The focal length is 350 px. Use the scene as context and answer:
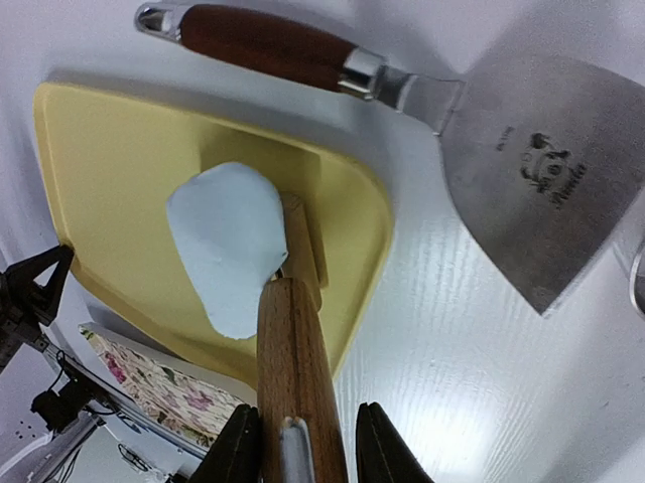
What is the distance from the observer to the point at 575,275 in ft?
0.309

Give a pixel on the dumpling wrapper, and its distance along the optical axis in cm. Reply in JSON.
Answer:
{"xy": [227, 247], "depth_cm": 13.4}

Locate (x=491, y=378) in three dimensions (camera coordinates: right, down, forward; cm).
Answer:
(10.4, 8.1, 17.7)

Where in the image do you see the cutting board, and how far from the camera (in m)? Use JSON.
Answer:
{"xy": [111, 171], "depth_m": 0.220}

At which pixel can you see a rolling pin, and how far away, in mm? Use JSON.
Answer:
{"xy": [292, 342], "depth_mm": 100}

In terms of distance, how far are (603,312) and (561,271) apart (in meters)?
0.070

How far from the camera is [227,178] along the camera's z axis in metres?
0.136

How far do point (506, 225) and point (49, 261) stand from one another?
0.390 metres

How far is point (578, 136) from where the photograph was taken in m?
0.085

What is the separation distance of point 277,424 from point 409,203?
107 millimetres

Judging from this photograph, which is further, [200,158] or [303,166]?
[200,158]

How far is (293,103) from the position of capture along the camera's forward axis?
0.146m

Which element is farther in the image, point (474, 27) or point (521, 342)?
point (521, 342)

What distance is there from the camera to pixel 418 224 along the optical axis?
0.151 m

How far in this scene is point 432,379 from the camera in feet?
0.642

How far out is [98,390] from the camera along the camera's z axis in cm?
56.3

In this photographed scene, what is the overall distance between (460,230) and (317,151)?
0.236 feet

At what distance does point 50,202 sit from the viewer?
27.6cm

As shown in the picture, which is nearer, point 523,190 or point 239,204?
point 523,190

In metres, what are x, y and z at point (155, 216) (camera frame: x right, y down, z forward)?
(-0.110, -0.018, 0.223)
